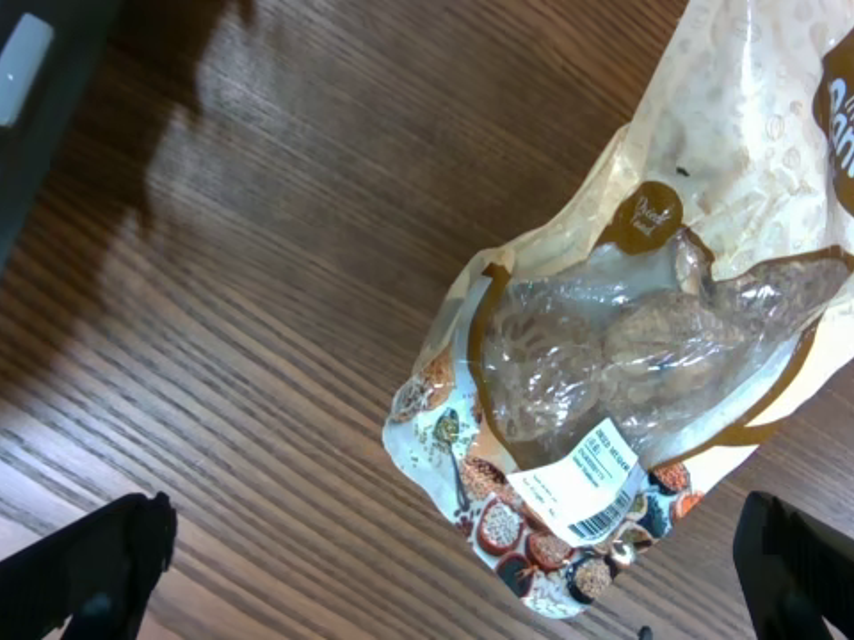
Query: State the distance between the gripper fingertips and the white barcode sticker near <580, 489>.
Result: I'd put it at 10.1 centimeters.
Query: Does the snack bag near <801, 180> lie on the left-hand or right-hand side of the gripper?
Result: Looks like right.
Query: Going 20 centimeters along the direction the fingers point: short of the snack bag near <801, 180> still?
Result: No.
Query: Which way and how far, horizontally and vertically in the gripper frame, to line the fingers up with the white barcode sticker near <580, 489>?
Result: You'd move 4.2 centimeters right and 5.7 centimeters down.
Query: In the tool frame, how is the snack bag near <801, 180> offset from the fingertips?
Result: It's 9.6 centimeters right, 3.8 centimeters up and 8.6 centimeters forward in the gripper's frame.
